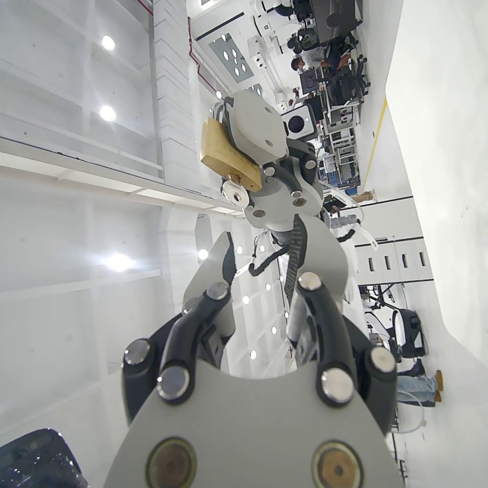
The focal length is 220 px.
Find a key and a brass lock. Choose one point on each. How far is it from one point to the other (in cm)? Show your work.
Key: pixel (237, 197), depth ~ 20.7 cm
Brass lock: pixel (228, 152), depth ~ 18.7 cm
Gap in the image plane ~ 3.5 cm
Depth gap = 20.7 - 18.7 = 2.0 cm
Straight-line distance = sqrt(gap in the image plane**2 + depth gap**2) = sqrt(3.5**2 + 2.0**2) = 4.0 cm
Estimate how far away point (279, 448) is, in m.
0.054
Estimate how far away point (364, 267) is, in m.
2.256
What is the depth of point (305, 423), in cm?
5.9
